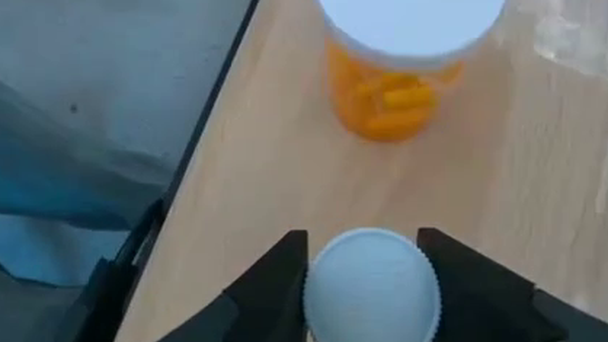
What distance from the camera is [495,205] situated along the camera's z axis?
159mm

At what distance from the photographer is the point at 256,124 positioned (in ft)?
0.573

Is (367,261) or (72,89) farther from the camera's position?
(72,89)

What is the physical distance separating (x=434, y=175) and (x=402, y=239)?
0.078 m

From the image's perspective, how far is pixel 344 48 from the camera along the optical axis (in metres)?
0.113

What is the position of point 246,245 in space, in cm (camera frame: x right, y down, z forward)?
(-1.9, 2.5, 16.2)

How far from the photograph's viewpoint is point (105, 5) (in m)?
1.177

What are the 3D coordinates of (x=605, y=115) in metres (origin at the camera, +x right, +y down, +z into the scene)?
(0.110, -0.020, 0.164)

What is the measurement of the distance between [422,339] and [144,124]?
1068mm

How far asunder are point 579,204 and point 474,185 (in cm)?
3.6

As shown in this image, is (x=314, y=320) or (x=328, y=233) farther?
(x=328, y=233)

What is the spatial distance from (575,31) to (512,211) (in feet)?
0.252

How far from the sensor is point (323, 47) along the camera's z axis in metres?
0.182

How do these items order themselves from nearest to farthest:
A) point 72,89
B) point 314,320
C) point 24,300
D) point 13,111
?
point 314,320
point 13,111
point 24,300
point 72,89

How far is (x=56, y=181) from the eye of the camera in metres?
0.581

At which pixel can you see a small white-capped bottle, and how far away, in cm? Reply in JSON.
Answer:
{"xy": [368, 300], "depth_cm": 8.7}

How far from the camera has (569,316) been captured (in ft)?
0.209

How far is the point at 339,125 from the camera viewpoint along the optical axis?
0.172 meters
